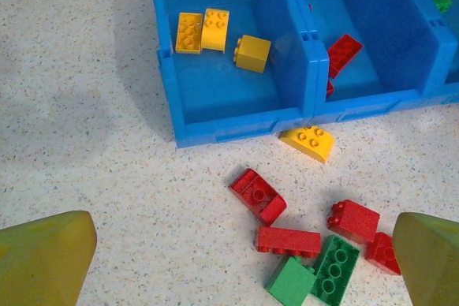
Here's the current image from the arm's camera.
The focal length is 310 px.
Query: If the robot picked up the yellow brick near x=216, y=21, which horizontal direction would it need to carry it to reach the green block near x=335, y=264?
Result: right
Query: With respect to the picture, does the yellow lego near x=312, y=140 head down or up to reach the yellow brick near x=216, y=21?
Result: up
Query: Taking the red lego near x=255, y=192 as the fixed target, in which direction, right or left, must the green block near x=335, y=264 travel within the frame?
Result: left
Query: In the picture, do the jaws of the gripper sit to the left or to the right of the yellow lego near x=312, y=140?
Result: left
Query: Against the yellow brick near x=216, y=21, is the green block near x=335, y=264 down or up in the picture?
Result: down
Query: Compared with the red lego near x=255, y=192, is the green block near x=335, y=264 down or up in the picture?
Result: down
